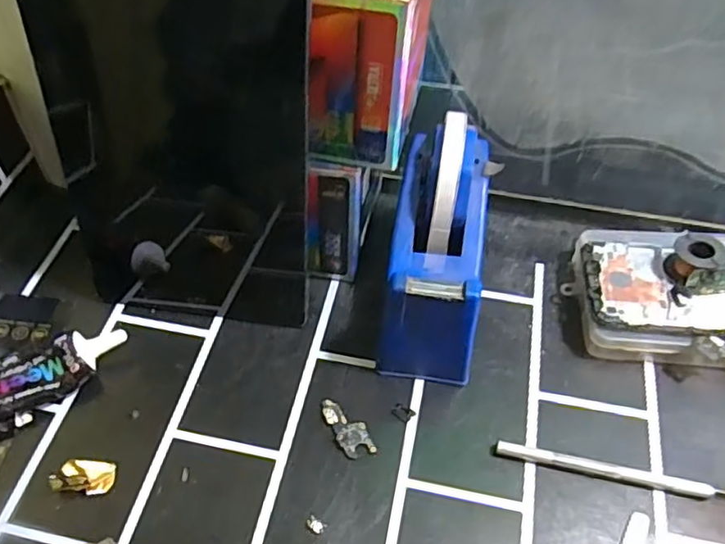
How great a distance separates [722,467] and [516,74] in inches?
10.66

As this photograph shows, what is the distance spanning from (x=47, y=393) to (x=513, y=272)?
1.061 ft

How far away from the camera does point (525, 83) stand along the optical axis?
1.417ft

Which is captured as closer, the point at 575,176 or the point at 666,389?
the point at 666,389

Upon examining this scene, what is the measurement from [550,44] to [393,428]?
256 mm

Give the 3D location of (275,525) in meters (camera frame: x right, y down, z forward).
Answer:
(-0.048, 0.140, 0.324)

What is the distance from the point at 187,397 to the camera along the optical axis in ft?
1.23

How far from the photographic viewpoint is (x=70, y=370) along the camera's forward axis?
0.37 meters

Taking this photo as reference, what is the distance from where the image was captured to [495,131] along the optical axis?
1.499 ft

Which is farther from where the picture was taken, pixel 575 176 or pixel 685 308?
pixel 575 176

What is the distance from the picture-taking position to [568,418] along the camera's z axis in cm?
37.7

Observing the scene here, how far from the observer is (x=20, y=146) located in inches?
18.28

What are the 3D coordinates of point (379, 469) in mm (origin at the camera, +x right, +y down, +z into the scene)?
(9, 116, 348)

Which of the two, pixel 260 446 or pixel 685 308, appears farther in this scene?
pixel 685 308

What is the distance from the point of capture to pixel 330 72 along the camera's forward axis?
340 mm

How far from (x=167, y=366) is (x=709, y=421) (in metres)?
0.34

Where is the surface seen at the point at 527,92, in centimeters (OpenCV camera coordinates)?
(10.7, -11.4, 43.5)

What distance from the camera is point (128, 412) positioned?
368mm

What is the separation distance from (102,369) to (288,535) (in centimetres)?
16.5

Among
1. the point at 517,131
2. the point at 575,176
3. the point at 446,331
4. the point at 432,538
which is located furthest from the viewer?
the point at 575,176

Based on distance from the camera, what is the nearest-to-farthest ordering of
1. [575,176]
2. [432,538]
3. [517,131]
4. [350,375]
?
[432,538], [350,375], [517,131], [575,176]

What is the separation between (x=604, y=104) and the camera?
1.414 ft

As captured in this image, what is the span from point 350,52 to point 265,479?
0.768 feet
